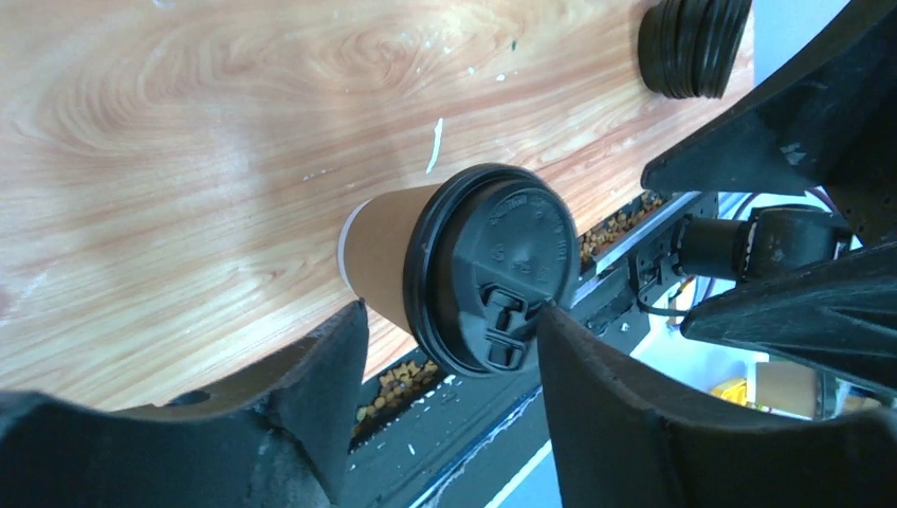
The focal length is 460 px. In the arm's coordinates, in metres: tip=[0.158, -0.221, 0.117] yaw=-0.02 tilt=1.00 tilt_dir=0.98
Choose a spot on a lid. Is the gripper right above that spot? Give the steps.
Lid: at (490, 261)
Going straight down, the gripper lands at: (419, 302)
Error right in the image ≈ 0.027 m
Error up in the image ≈ 0.015 m
Image right, in the arm's axes = (cos(yaw), sin(yaw)) = (cos(-0.02), sin(-0.02)) = (1.000, -0.020)
Image up, in the arm's axes = (-sin(yaw), cos(yaw)) = (0.020, 1.000)
Move = error right × image right + error up × image up = 0.027 × (1.000, -0.020) + 0.015 × (0.020, 1.000) = (0.027, 0.014) m
Target = tip + move = (0.158, -0.221) + (0.027, 0.014) = (0.185, -0.207) m
Length of the move = √(0.027² + 0.014²) = 0.030 m
Lined up (within 0.02 m)? 0.030 ≥ 0.02, so no
